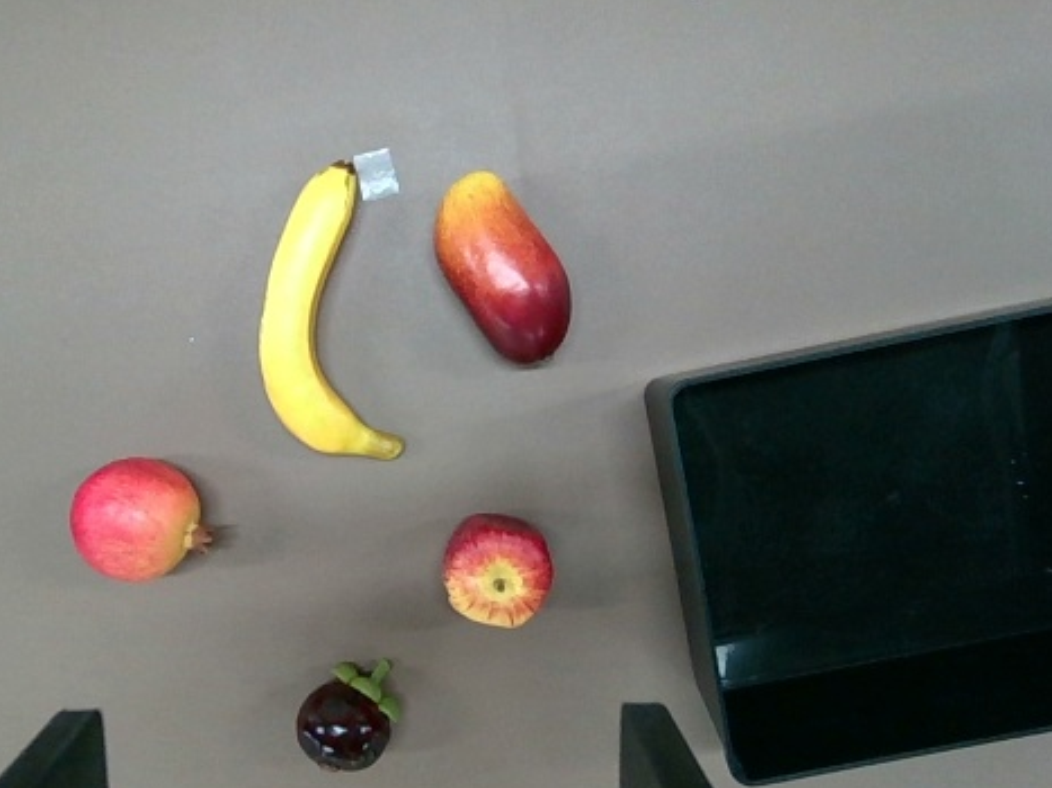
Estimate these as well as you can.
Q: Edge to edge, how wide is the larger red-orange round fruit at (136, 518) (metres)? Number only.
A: 0.08
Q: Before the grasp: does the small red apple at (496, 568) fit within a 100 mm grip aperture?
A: yes
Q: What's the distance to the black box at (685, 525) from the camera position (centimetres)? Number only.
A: 49
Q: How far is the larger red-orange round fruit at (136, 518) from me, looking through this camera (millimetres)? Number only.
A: 527
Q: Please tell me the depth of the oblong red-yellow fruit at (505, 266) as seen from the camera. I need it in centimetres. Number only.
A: 51
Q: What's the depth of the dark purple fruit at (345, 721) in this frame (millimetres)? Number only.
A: 550
